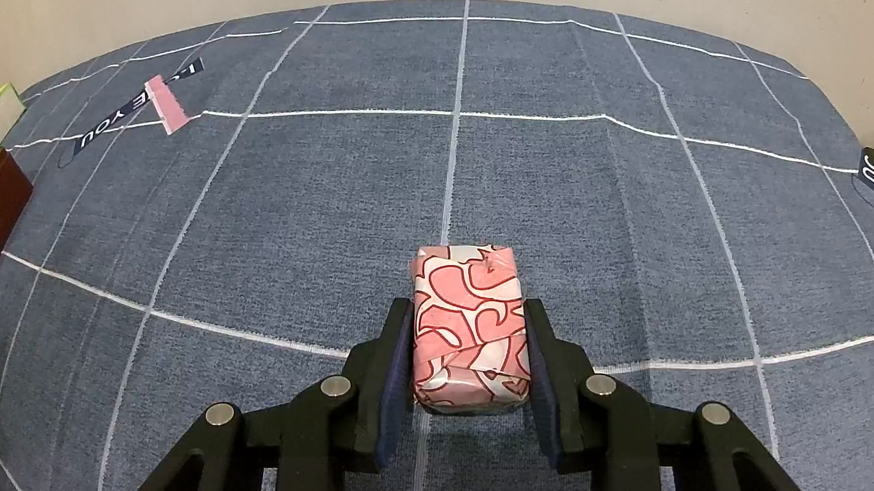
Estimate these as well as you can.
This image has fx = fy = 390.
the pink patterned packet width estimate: 1 inch.
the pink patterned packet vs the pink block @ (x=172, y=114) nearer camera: The pink patterned packet.
